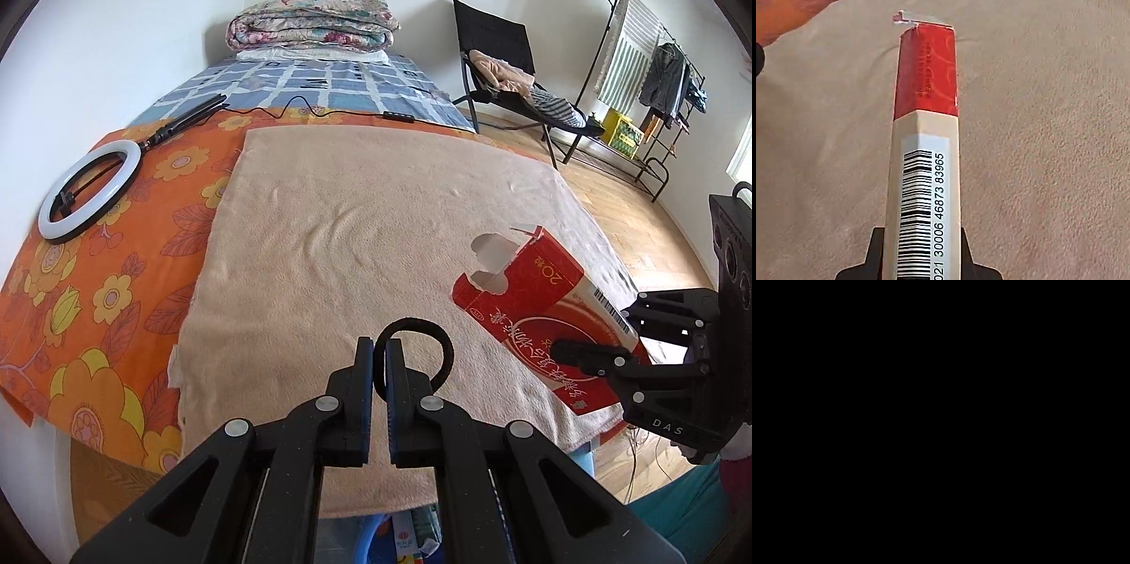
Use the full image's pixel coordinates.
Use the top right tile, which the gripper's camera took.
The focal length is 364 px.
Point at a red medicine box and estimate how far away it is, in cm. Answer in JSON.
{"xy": [924, 165], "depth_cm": 8.6}
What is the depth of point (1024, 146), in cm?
24.9
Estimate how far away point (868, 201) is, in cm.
22.8
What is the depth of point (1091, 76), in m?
0.289
